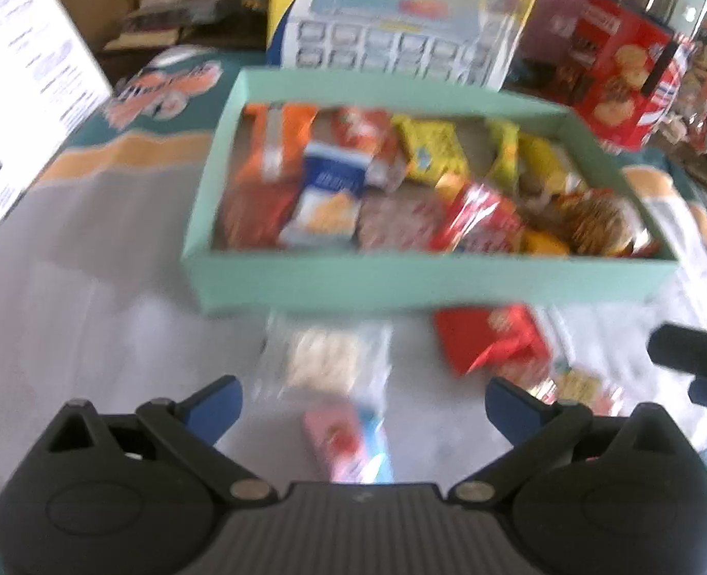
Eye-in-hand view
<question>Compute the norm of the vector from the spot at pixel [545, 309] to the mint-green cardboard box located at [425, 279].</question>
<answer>Roughly 4.6 in</answer>
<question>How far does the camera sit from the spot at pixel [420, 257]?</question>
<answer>Roughly 7.9 in</answer>
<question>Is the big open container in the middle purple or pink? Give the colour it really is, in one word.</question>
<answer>Green</answer>
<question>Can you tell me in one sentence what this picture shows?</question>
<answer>A black two-fingered gripper reaches over a grey cloth where small wrapped packets lie in front of an open mint-green box filled with more colourful packets.</answer>
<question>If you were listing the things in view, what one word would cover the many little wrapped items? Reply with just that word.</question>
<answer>Packets</answer>
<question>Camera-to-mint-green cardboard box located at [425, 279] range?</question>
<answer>Roughly 8.6 in</answer>
